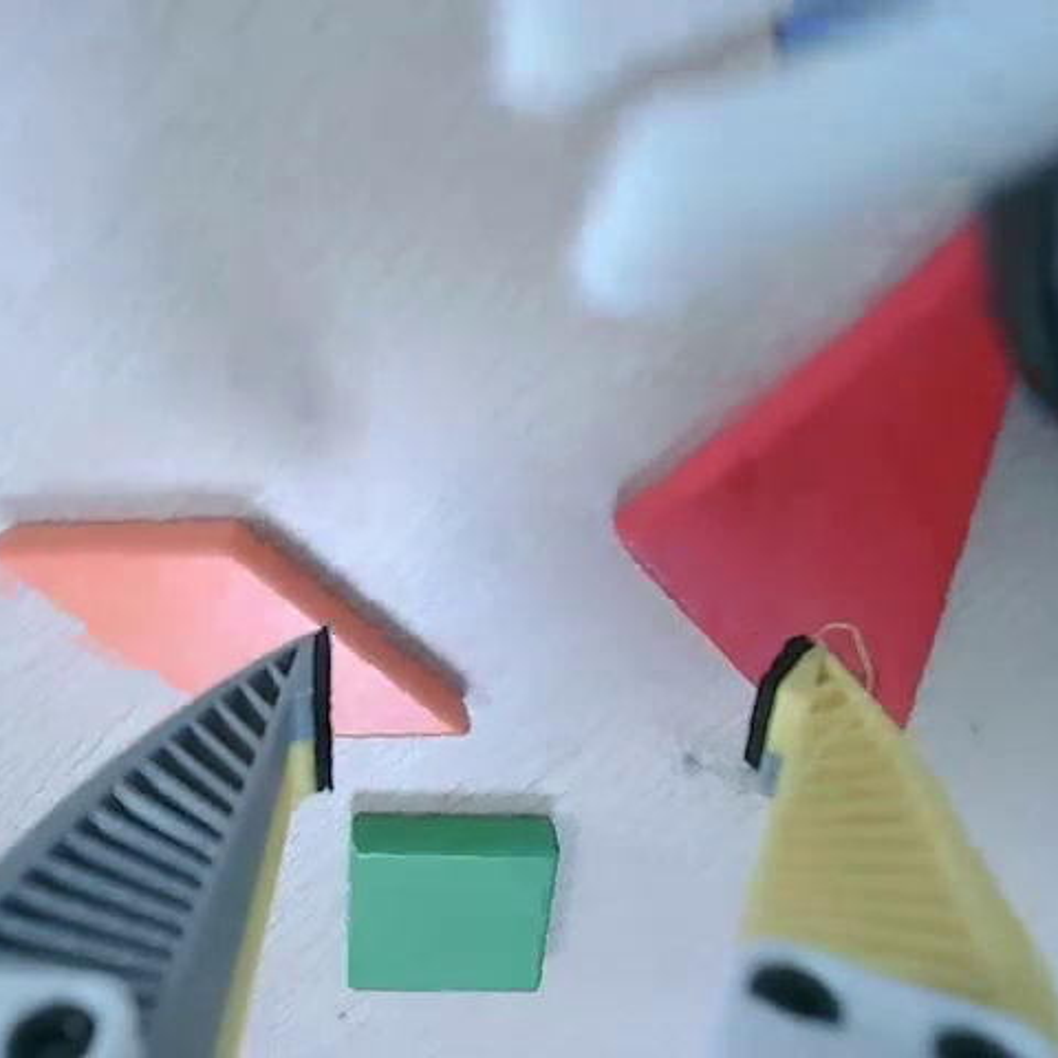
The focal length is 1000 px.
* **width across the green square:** 33 millimeters
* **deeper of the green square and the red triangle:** the green square
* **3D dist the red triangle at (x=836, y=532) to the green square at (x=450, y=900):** 83 millimeters
